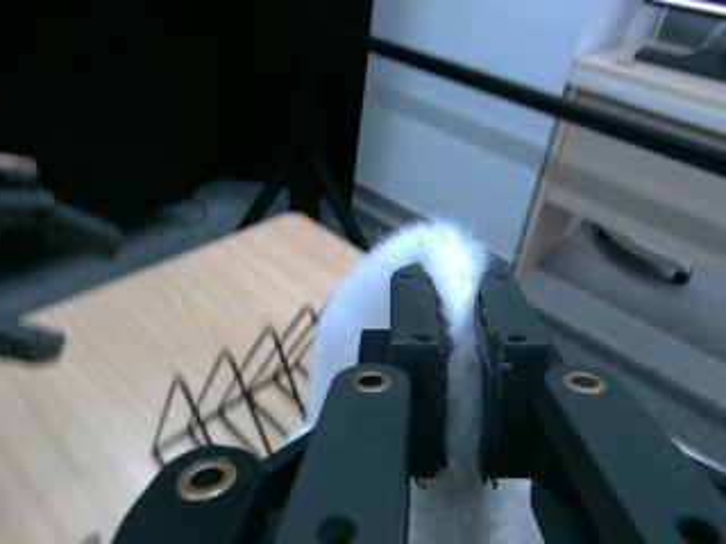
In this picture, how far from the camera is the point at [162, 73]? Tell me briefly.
Looks like 1.46m.

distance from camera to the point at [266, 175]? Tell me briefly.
Looks like 1.96m.

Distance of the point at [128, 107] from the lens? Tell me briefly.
1.45m, roughly.

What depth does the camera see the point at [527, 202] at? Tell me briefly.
1.48m or so.

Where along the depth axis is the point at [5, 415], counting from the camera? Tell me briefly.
That's 0.47m.

